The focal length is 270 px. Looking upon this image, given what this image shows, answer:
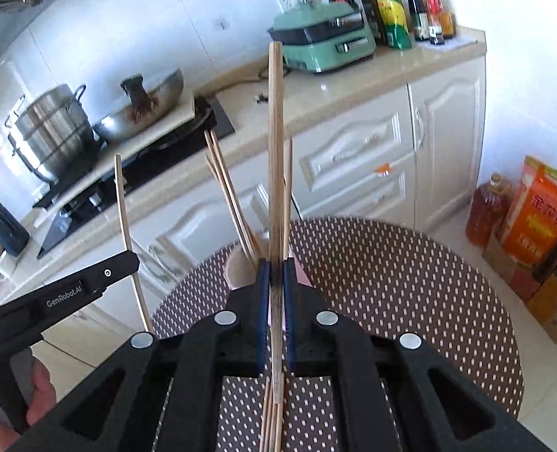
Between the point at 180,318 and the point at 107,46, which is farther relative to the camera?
the point at 107,46

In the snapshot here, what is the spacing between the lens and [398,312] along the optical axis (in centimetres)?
29.9

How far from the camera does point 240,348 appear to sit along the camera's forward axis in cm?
7.3

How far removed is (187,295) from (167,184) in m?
0.248

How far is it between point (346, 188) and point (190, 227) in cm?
42.3

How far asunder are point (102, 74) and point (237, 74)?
54.5cm

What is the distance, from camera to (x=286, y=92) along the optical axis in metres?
0.648

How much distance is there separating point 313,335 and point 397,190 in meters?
0.816

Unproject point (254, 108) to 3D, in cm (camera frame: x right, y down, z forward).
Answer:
(-6.3, -30.6, 64.8)

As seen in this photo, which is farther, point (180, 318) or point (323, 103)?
point (323, 103)

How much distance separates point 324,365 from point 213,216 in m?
0.594

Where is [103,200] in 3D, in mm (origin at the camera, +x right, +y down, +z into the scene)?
(-477, -58, 619)

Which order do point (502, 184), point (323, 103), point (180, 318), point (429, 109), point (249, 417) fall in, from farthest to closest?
point (502, 184)
point (429, 109)
point (323, 103)
point (180, 318)
point (249, 417)

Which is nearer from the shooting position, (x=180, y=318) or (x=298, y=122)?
(x=180, y=318)

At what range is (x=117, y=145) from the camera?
656mm

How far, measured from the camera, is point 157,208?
0.564 metres

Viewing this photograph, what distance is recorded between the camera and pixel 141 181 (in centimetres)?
60.2

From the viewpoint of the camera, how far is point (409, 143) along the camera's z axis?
686 millimetres

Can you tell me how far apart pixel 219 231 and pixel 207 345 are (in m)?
0.615

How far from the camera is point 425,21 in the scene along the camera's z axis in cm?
57.4

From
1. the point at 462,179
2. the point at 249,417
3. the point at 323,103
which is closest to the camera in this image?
the point at 249,417

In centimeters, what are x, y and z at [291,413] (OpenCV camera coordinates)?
(1.5, 22.3, 26.1)

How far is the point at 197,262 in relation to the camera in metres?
0.717
